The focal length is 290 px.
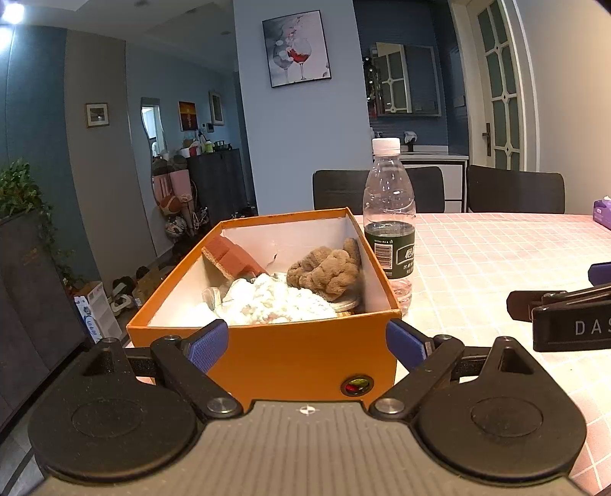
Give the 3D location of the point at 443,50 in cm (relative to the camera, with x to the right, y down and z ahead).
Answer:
(117.8, -175.9, 179.4)

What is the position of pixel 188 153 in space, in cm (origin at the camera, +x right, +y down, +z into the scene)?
(-128.8, -108.0, 275.3)

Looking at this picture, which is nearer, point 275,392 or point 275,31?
point 275,392

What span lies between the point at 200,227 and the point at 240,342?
289.1 cm

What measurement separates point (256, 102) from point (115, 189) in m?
1.371

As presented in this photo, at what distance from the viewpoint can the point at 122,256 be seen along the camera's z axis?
204.8 centimetres

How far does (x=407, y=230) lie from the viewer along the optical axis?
309 mm

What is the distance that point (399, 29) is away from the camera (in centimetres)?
189.0

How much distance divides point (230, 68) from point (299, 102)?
8.902 ft

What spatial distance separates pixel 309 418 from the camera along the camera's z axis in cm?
5.6

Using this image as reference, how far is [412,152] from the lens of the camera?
2277 mm

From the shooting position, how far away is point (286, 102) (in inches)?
72.33

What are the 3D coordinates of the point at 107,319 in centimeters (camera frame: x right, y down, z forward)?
(-122.5, 40.0, 139.6)

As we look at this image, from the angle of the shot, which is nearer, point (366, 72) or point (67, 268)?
point (67, 268)

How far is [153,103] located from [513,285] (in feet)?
10.362

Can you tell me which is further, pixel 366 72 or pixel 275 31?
pixel 366 72

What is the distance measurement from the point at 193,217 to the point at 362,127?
1874mm

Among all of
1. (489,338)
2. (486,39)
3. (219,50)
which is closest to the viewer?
(489,338)

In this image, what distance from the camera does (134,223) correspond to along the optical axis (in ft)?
7.270

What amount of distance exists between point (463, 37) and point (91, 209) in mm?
3079

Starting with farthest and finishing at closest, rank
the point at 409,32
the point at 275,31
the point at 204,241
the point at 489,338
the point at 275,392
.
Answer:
1. the point at 409,32
2. the point at 275,31
3. the point at 204,241
4. the point at 489,338
5. the point at 275,392

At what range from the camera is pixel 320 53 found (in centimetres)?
163.8

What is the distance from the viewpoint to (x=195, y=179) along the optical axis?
2.816 m
